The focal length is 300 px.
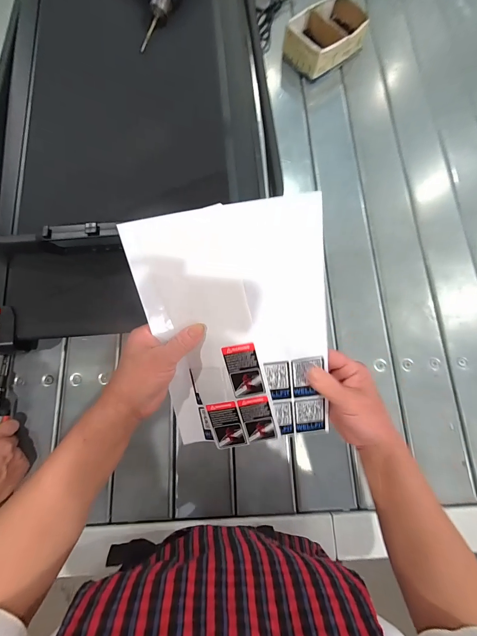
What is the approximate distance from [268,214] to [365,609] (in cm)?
30.4

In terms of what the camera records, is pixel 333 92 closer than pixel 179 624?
No

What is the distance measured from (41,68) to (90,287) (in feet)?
1.64

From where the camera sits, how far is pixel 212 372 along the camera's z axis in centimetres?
32.2

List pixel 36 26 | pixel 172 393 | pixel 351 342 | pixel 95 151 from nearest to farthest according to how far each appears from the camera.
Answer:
pixel 172 393, pixel 351 342, pixel 95 151, pixel 36 26

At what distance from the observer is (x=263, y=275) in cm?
28.0

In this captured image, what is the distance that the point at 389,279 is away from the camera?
0.59 metres

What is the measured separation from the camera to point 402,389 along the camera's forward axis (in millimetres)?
535

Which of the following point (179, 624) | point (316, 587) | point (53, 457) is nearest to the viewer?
point (179, 624)

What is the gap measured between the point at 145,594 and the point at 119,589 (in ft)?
0.07

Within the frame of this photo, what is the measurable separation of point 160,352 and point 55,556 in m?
0.19

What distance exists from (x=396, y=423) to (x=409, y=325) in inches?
7.12

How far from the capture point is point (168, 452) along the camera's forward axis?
499mm

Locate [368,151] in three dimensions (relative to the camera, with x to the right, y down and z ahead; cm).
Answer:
(29.7, -37.9, 68.1)

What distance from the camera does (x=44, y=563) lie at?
241mm

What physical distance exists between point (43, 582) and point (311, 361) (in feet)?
0.99

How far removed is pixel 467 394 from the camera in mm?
529

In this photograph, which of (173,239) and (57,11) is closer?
(173,239)

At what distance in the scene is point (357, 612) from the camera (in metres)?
0.20

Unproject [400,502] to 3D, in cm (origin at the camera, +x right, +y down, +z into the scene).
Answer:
(15.6, 17.8, 28.6)

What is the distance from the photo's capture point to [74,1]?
2.264 ft

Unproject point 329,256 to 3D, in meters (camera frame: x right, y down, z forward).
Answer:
(0.186, -0.126, 0.608)
